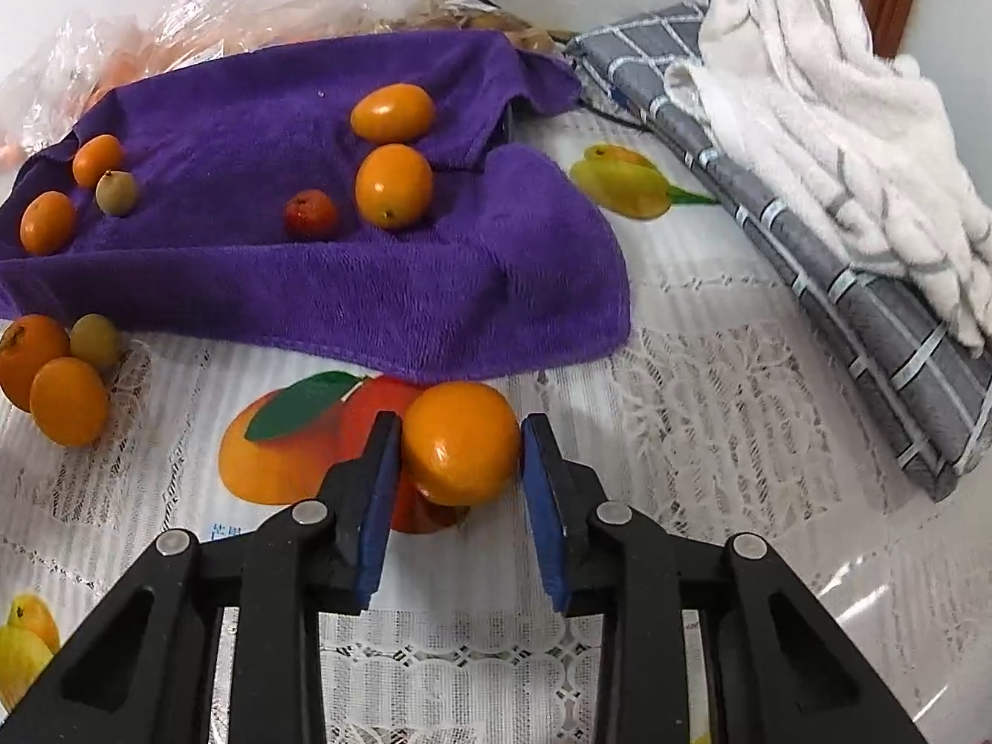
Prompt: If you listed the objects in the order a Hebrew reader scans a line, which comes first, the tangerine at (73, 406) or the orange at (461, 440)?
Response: the orange

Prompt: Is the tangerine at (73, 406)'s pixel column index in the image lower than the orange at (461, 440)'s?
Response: yes

